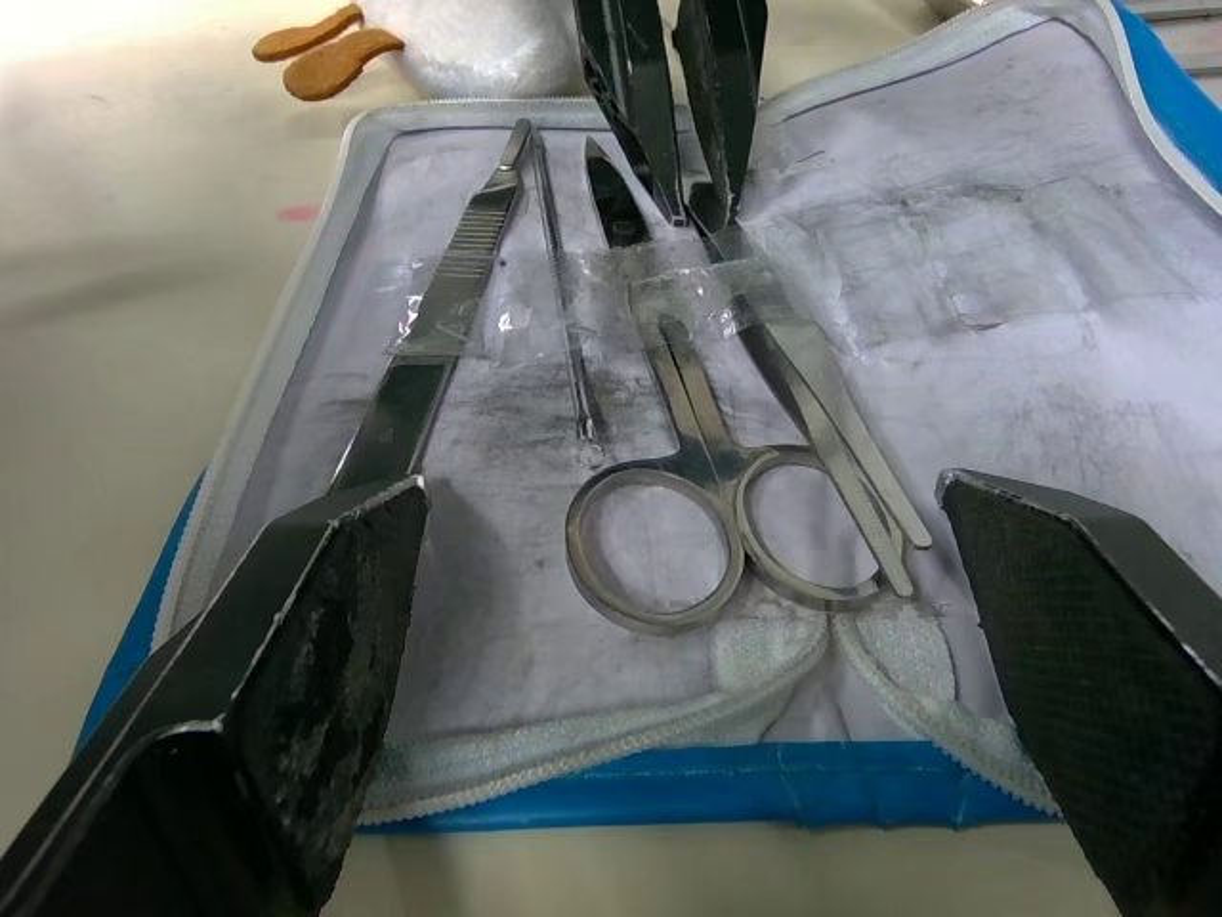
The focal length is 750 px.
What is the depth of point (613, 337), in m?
0.12
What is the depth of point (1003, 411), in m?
0.11
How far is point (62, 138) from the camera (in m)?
0.18
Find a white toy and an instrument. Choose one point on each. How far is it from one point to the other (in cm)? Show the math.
White toy: pixel (489, 48), depth ≈ 17.5 cm
Instrument: pixel (711, 469), depth ≈ 10.3 cm
Gap across the image ≈ 10.6 cm
Depth gap = 17.5 - 10.3 = 7.2 cm
Total distance = sqrt(gap across the image^2 + depth gap^2) = sqrt(10.6^2 + 7.2^2) = 12.8 cm
